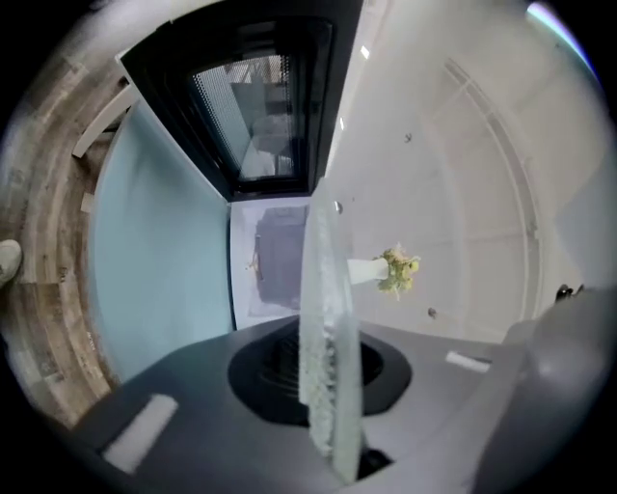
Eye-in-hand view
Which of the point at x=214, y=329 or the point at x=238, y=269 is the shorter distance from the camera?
point at x=214, y=329

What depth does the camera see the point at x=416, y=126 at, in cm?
196.0

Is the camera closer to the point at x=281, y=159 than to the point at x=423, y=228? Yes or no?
Yes.

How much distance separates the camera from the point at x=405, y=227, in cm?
304.2

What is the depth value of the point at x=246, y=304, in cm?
32.6

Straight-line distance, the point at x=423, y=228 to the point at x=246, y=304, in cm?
335.7

